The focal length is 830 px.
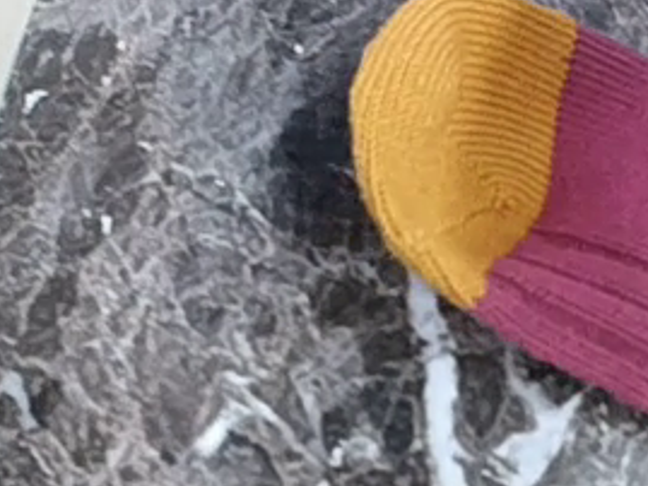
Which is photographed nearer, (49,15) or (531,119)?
(531,119)

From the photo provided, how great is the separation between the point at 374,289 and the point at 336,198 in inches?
0.75

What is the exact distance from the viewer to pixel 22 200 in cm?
16.1

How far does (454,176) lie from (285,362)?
4.3 cm

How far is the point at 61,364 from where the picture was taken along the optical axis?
14.9 centimetres

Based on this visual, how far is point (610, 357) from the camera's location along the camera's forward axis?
130 mm

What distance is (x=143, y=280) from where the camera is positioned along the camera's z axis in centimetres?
15.2

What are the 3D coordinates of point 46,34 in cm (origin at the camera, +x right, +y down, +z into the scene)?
(-6.1, -4.7, 17.3)

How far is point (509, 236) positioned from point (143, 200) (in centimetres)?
6.9

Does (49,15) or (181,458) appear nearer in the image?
(181,458)

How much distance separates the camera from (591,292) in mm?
132

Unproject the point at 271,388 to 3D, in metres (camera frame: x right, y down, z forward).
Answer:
(-0.009, 0.025, 0.143)

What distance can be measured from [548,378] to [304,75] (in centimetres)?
7.5

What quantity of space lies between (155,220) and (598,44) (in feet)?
0.295

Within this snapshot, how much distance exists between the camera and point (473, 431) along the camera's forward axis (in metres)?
0.136

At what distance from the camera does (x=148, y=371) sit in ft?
0.480

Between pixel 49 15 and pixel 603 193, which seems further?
pixel 49 15

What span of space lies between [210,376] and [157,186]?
0.039 m

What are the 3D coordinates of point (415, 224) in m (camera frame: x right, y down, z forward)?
(0.015, -0.003, 0.133)

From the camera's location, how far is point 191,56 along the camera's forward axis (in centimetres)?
16.6

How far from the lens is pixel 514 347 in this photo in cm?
14.0
